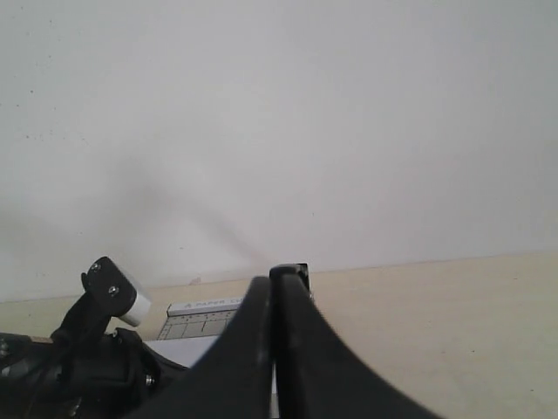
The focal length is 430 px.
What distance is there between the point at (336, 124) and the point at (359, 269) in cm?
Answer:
Somewhere around 23.4 cm.
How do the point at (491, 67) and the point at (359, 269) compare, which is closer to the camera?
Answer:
I'd say the point at (491, 67).
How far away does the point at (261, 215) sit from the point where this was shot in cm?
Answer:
About 66.8 cm from the camera.
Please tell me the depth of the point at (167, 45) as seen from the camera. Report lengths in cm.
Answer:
59.9 cm, roughly.
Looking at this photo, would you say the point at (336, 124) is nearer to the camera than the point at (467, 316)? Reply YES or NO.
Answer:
NO
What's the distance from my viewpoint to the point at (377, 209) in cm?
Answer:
65.1 cm from the camera.
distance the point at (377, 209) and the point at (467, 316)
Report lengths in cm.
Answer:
About 19.4 cm apart.
